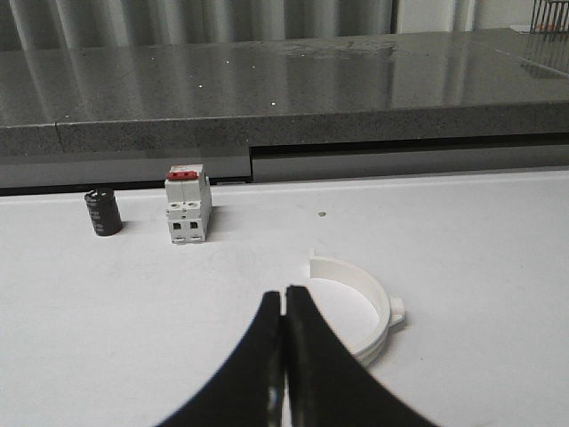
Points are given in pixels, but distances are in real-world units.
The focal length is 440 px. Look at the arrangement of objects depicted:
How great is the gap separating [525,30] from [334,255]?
91.6cm

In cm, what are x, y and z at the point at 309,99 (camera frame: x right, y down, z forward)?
(3.8, -13.9, 58.8)

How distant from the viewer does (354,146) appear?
0.584 m

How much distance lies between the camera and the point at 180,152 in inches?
22.05

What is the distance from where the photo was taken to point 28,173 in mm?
577

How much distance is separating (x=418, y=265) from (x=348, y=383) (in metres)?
0.367

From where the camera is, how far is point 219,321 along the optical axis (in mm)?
362

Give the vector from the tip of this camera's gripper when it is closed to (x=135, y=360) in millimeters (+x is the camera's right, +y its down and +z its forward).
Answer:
(-113, 86, 214)

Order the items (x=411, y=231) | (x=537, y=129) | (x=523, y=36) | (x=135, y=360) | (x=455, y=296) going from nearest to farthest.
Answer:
(x=135, y=360), (x=455, y=296), (x=411, y=231), (x=537, y=129), (x=523, y=36)

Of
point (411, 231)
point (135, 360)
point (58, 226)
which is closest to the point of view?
point (135, 360)

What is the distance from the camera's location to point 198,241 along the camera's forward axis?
0.466 meters

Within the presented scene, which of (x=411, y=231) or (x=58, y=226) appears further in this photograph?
(x=58, y=226)

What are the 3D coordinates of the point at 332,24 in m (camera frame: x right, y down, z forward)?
(0.118, -0.417, 1.028)

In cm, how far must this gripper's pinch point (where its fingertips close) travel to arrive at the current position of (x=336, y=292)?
28.0

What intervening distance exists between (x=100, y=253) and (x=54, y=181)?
187 millimetres

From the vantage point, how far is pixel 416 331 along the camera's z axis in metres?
0.344

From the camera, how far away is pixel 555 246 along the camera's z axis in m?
0.436

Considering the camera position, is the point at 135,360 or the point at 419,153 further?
the point at 419,153

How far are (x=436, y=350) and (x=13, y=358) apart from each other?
0.319 metres

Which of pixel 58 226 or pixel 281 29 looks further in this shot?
pixel 281 29

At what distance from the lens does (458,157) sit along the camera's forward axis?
0.584 m

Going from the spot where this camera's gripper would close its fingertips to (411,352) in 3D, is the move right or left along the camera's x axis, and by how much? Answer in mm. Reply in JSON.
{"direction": "right", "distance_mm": 93}

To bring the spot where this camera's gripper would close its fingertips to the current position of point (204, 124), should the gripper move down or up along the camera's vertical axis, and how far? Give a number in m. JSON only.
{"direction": "up", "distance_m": 0.127}

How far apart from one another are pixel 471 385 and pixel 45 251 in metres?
0.420

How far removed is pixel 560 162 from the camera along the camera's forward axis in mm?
593

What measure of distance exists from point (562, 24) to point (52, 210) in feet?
3.747

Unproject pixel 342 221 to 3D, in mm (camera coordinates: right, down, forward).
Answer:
(69, 20, 495)
